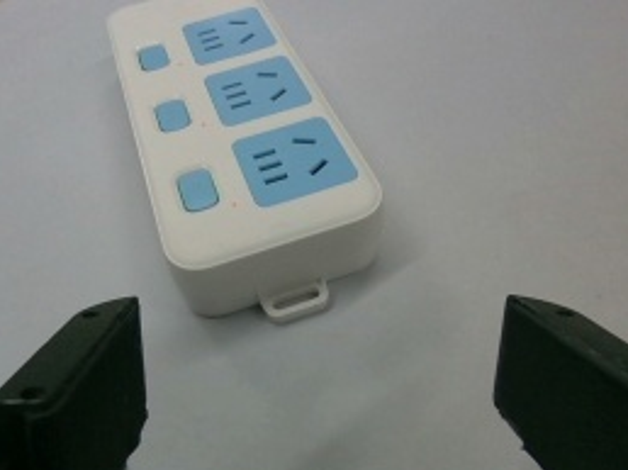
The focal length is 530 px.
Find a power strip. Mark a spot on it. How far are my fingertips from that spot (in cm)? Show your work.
Where the fingertips would meet: at (325, 327), depth ≈ 11.4 cm
Power strip: at (264, 188), depth ≈ 17.0 cm
Ahead = object depth - fingertip depth = 17.0 - 11.4 = 5.6 cm
Right of the fingertips ≈ -1.5 cm
Down from the fingertips ≈ -4.1 cm
Straight-line distance = √(ahead² + right² + down²) = √(5.6² + (-1.5)² + (-4.1)²) = 7.1 cm
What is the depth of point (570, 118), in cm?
21.8
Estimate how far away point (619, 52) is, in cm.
24.2
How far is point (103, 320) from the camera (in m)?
0.09
